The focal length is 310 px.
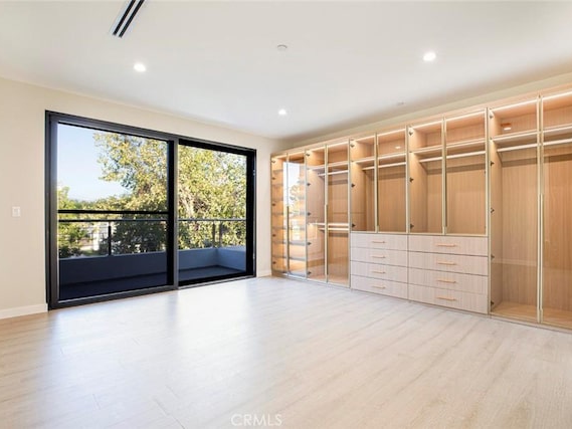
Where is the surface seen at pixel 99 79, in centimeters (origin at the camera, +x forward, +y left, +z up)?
(363, 221, 159)

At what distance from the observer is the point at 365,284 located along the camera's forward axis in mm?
4833

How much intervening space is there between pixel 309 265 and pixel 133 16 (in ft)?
14.7

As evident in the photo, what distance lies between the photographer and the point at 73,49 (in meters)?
2.97

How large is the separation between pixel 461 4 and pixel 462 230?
2.71m

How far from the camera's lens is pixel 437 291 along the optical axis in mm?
4053

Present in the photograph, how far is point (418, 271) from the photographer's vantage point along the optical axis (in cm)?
424

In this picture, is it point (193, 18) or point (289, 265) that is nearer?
point (193, 18)

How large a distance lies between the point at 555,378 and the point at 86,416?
10.5ft

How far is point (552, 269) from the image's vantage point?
343 cm

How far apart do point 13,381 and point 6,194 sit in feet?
7.94

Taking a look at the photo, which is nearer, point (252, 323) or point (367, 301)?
point (252, 323)

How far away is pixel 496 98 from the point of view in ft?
13.1

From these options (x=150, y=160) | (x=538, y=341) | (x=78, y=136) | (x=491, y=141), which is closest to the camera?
(x=538, y=341)

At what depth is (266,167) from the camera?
6320 mm

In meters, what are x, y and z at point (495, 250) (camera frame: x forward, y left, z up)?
(3.76, -2.56, -0.45)

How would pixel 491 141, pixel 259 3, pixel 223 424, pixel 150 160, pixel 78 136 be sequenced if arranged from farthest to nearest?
pixel 150 160 → pixel 78 136 → pixel 491 141 → pixel 259 3 → pixel 223 424

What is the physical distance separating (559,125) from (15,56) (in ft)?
19.0

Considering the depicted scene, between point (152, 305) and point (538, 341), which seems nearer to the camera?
point (538, 341)

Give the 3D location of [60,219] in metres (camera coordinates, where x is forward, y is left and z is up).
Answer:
(4.21, 3.09, -0.07)

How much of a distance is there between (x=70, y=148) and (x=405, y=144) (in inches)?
190

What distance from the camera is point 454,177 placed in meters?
4.27

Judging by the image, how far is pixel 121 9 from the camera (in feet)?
7.80
